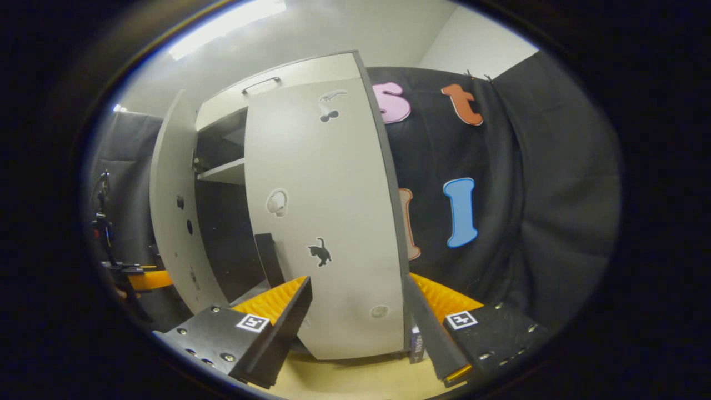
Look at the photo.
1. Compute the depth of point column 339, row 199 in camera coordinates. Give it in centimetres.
31.6 cm
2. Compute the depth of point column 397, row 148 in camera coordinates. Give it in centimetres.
62.5 cm
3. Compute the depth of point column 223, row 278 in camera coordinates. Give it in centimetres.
38.2 cm
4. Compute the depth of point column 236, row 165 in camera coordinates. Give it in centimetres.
36.4 cm
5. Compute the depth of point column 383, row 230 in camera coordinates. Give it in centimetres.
31.4 cm
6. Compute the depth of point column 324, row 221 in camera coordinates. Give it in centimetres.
31.8 cm
